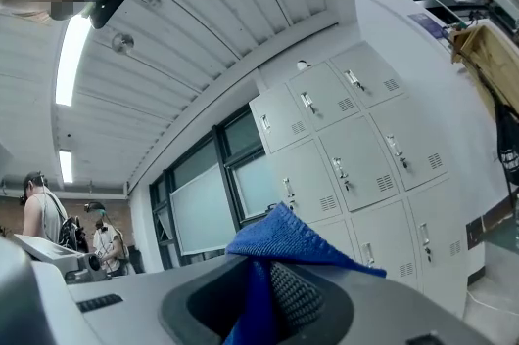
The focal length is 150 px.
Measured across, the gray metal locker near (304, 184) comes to 266 mm.
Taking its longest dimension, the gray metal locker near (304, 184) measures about 430 mm.
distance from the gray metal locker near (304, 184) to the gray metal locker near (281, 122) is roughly 400 mm
